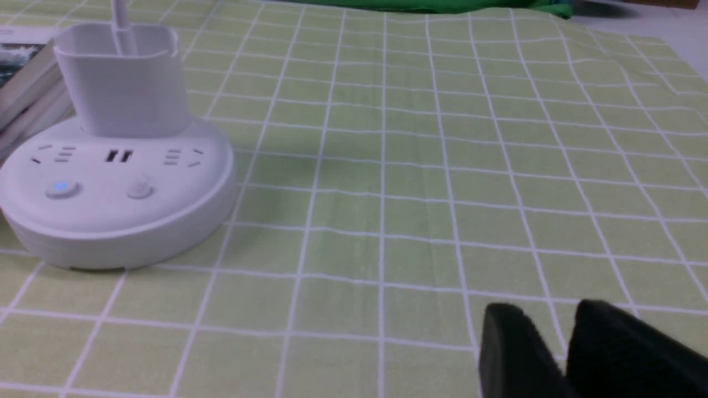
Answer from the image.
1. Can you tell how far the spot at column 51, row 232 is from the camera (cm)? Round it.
About 26 cm
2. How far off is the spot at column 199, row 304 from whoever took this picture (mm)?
About 272 mm
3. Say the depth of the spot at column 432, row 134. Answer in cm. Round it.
About 42 cm
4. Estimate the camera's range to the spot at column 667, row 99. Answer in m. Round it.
About 0.50 m
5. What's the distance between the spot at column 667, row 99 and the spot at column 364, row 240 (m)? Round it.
About 0.37 m
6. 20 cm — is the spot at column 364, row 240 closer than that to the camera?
No
